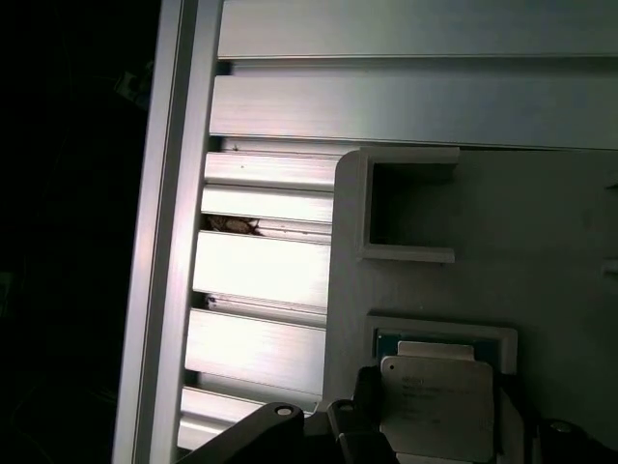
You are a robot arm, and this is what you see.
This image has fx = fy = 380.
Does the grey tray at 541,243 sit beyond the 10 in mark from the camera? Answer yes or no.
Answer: no
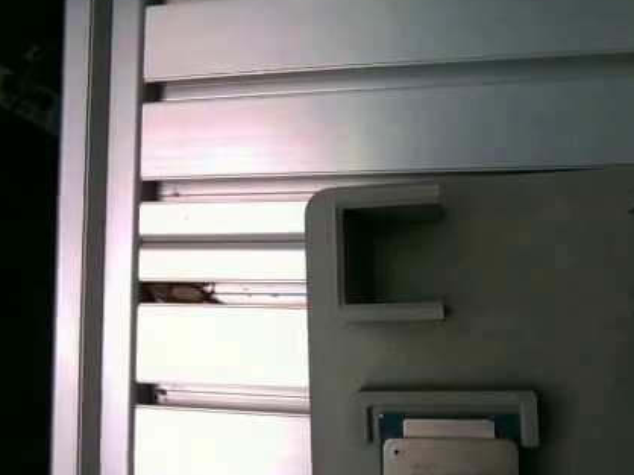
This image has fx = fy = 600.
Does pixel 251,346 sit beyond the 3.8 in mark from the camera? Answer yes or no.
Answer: yes
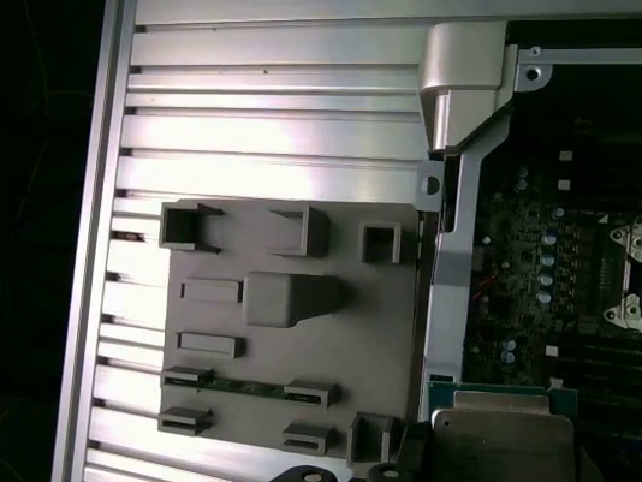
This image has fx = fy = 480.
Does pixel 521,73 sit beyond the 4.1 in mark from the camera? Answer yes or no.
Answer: yes
